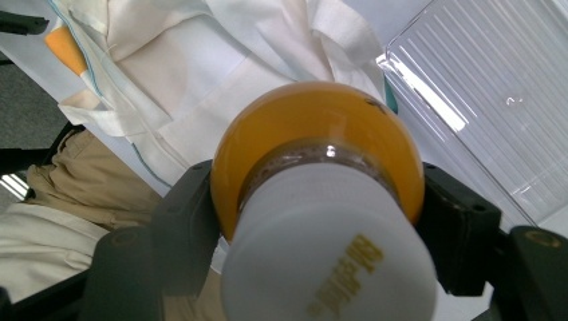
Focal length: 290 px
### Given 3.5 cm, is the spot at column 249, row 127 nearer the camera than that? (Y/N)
N

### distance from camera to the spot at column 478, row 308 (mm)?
344 mm

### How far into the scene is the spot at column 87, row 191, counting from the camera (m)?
0.439 m

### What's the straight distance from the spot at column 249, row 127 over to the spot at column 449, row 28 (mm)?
284 mm

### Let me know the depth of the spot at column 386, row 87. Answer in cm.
26.4 cm

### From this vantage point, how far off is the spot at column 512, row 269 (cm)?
6.4 cm

